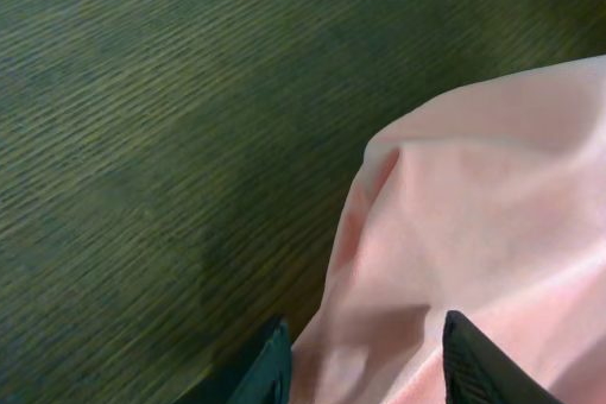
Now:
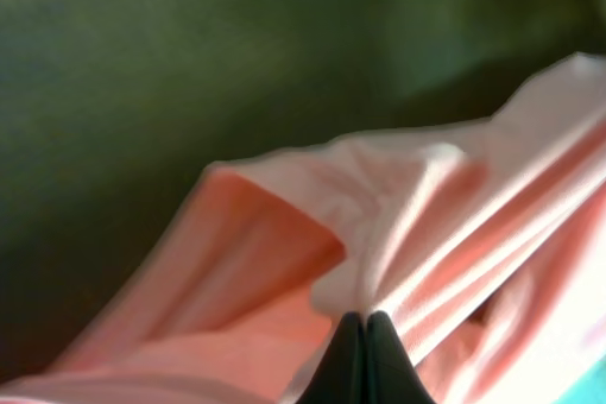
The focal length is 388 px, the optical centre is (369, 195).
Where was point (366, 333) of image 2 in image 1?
on the gripper
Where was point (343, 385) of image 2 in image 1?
on the gripper
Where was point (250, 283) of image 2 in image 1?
out of view
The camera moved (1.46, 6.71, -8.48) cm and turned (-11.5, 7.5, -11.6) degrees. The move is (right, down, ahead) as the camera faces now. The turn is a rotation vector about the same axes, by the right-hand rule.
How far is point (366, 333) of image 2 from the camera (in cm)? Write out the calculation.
Same point in image 1: it moves with the camera, so can't triangulate
Estimated depth ≈ 8.7 cm
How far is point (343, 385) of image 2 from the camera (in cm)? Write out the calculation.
Same point in image 1: it moves with the camera, so can't triangulate
Estimated depth ≈ 6.1 cm
